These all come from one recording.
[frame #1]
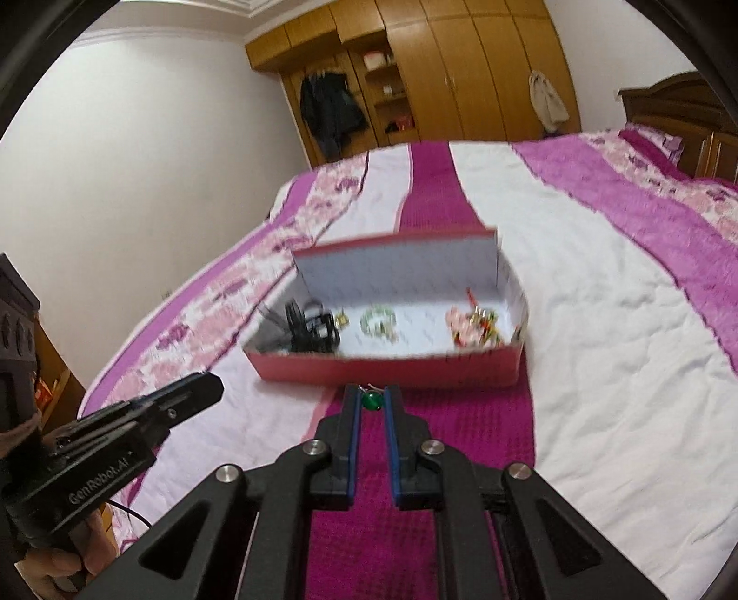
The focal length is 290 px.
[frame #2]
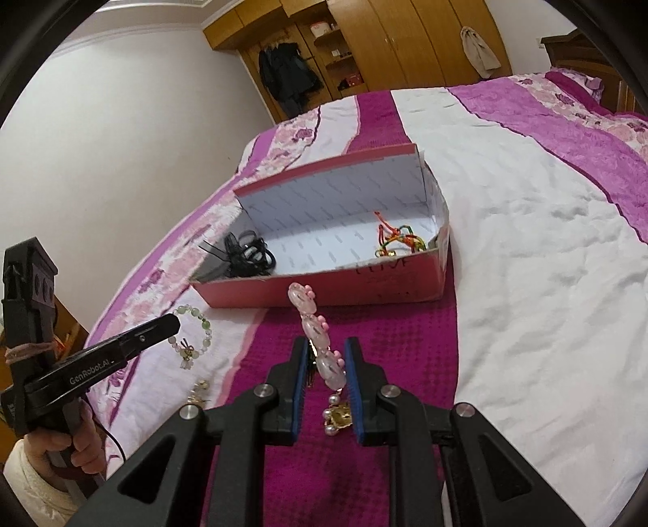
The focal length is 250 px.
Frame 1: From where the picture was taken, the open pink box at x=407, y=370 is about 22cm away.
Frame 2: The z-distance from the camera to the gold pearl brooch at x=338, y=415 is 14cm.
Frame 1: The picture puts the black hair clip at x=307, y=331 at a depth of 29cm.
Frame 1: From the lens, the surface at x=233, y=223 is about 202cm away.
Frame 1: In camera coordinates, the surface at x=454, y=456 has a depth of 7cm.
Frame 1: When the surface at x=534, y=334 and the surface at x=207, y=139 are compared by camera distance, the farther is the surface at x=207, y=139.
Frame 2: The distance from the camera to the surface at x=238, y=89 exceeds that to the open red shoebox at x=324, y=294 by 197cm.
